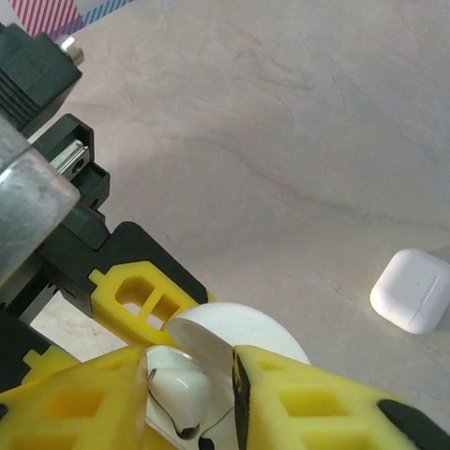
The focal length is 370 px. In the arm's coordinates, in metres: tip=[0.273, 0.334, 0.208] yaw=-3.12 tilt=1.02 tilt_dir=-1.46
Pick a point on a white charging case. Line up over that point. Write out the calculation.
White charging case: pixel (208, 330)
Where the gripper would land: (194, 370)
Gap right in the image ≈ 0.005 m
Gap up in the image ≈ 0.008 m
Image right, in the arm's axes = (cos(yaw), sin(yaw)) = (cos(-3.12), sin(-3.12)) = (-1.000, -0.022)
Image up, in the arm's axes = (-sin(yaw), cos(yaw)) = (0.022, -1.000)
Move = gap right × image right + gap up × image up = 0.005 × (-1.000, -0.022) + 0.008 × (0.022, -1.000) = (-0.005, -0.008) m
Goal = tip + move = (0.273, 0.334) + (-0.005, -0.008) = (0.268, 0.326) m
Length of the move = √((-0.005)² + (-0.008)²) = 0.009 m
Already lined up (within 0.02 m)? 0.009 < 0.02, so yes
